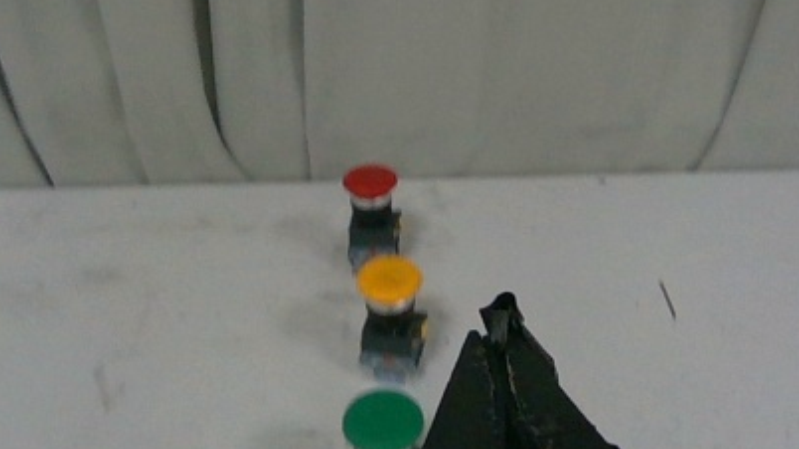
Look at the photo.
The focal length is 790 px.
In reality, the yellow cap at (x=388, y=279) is 3.7 cm wide.
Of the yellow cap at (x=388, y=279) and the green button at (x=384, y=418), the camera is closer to the green button.
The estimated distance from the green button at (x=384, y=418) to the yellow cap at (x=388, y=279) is 10.6 cm.
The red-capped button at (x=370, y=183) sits 55.2 cm from the camera.
